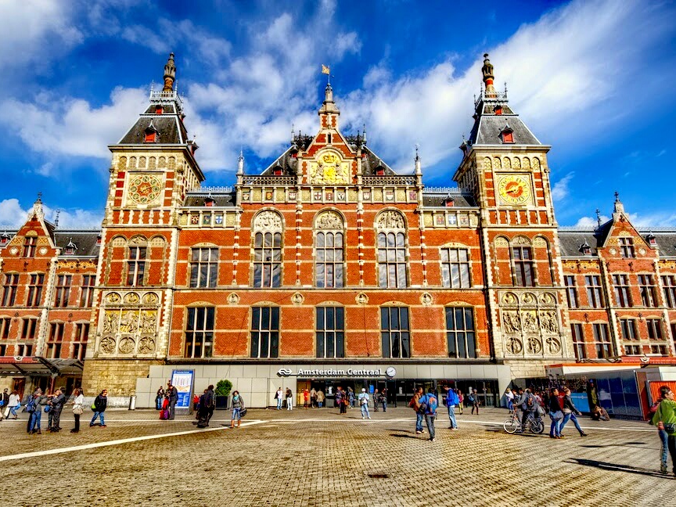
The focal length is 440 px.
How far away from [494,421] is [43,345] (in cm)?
3743

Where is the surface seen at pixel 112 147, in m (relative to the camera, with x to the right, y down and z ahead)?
(-18.20, -8.54, 35.24)

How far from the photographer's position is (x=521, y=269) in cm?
3442

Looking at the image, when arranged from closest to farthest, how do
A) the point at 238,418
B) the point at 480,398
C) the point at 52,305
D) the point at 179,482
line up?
the point at 179,482 → the point at 238,418 → the point at 480,398 → the point at 52,305

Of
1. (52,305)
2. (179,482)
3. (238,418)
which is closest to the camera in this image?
(179,482)

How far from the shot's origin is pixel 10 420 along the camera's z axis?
924 inches

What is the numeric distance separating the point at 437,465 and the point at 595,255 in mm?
37452

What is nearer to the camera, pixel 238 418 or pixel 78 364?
pixel 238 418

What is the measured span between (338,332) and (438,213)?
1233 cm

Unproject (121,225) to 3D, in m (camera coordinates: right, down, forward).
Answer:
(-16.80, -2.16, 33.97)

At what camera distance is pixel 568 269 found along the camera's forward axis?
132ft

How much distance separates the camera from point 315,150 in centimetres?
3643

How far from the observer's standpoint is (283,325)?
1283 inches

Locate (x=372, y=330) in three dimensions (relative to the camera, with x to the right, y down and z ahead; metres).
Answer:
(2.54, 5.66, 32.68)

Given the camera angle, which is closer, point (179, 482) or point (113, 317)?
point (179, 482)

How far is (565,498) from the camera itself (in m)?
7.98

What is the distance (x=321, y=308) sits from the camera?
33.1 m

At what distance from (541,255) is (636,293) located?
40.0ft

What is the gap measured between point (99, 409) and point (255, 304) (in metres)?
15.3

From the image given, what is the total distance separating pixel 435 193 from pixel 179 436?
94.3 feet

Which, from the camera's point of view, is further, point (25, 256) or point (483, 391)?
point (25, 256)

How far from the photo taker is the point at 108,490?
795 centimetres

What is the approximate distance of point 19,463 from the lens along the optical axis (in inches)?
401
